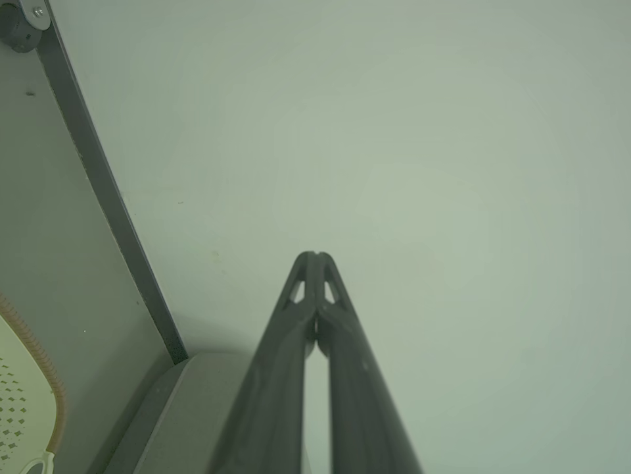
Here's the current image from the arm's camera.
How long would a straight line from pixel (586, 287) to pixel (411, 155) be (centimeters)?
Approximately 48.6 cm.
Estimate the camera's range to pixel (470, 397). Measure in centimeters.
Estimated at 84.6 cm.
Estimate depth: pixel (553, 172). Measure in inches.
22.4 in or so.
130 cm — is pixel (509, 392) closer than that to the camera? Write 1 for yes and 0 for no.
1
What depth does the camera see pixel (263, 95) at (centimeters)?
It's roughly 54.6 cm from the lens.
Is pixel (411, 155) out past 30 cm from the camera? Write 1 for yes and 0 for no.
1
